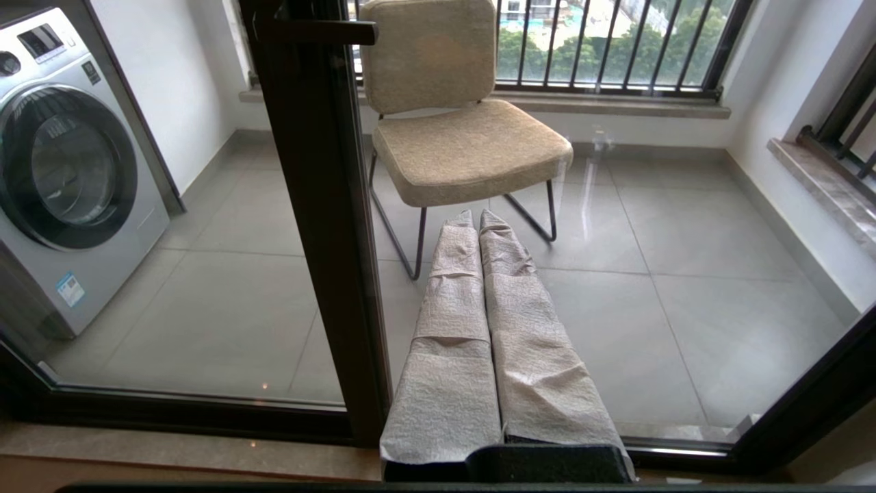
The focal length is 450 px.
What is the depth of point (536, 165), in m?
1.356
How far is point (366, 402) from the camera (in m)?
0.929
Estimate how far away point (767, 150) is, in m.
1.807
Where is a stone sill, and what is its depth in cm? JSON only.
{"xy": [829, 187], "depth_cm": 149.2}
